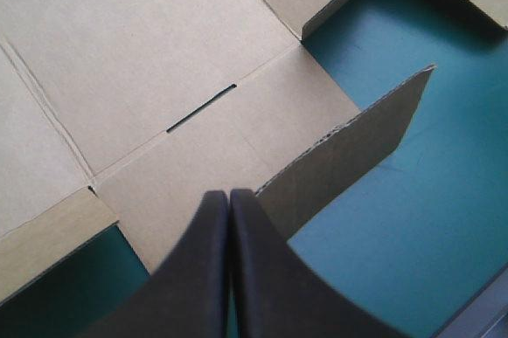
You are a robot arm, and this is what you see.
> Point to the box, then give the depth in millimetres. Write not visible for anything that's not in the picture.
<122, 33>, 322 mm
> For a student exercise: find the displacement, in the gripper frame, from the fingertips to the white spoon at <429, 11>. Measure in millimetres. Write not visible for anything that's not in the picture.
not visible
